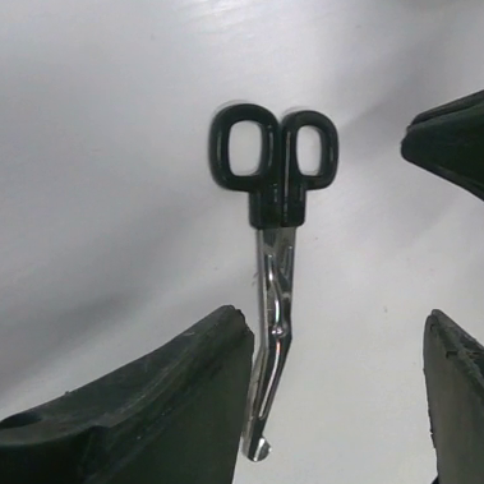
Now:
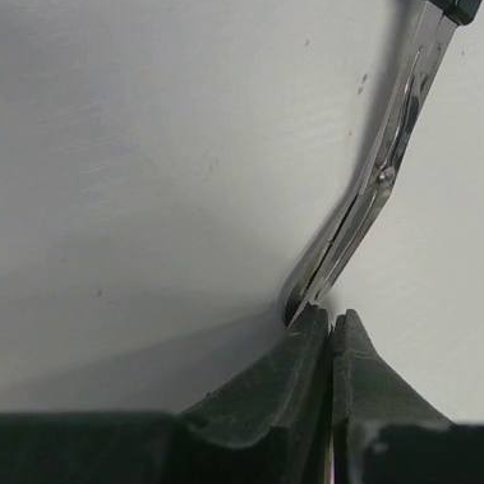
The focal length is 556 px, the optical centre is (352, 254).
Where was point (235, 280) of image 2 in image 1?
hidden
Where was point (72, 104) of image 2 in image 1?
[88, 349]
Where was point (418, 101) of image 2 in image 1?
[290, 280]
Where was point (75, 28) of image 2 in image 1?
[87, 309]
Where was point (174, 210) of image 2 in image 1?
hidden
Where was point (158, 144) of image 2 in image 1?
[138, 355]
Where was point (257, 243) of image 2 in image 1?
hidden
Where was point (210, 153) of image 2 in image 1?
hidden
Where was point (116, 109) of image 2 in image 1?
[112, 344]
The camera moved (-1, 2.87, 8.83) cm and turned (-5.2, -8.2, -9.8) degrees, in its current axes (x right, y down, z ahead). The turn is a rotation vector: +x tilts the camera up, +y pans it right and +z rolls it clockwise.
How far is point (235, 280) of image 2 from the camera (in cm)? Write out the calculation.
In image 1: hidden, so can't triangulate
Estimated depth ≈ 13.4 cm
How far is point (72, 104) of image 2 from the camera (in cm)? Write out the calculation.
In image 1: (88, 349)
Lens distortion: small
With the camera's turn undone = (88, 349) rotated by (5.2, 8.2, 9.8) degrees = (174, 257)
Shift in y = 257 − 104 = 153 px
Pixels from centre = 257 − 254 = 3 px
Depth = (focal length × move down − pixels from centre × move ahead) ÷ shift = (556 × 2.87 − 3 × 8.83) ÷ 153 = (1595.72 − 26.49) ÷ 153 = 1569.23 ÷ 153 = 10.3 cm
